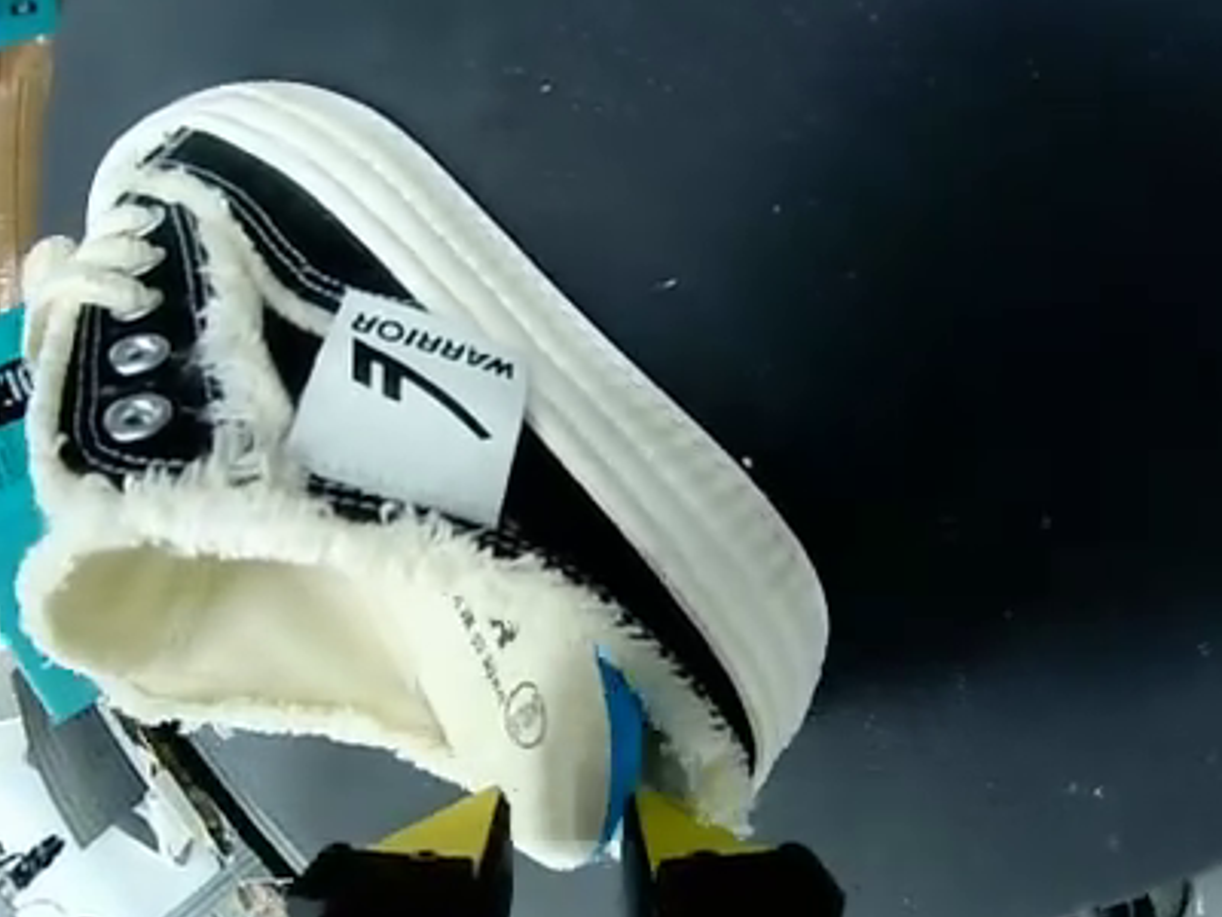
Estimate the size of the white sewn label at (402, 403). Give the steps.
Physical span ≈ 3.5 cm
Edges: (310, 376), (518, 438)
Span in the image = √((518 − 310)² + (438 − 376)²) = 217 px
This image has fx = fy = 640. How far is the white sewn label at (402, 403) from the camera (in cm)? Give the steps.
Distance = focal length × physical span ÷ span in the image = 640 × 3.5 ÷ 217 = 10.3 cm
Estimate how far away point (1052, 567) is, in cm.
9.3
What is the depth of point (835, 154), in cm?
8.6
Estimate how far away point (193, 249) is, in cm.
10.7
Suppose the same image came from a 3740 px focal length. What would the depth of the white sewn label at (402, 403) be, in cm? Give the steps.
Distance = focal length × physical span ÷ span in the image = 3740 × 3.5 ÷ 217 = 60.3 cm
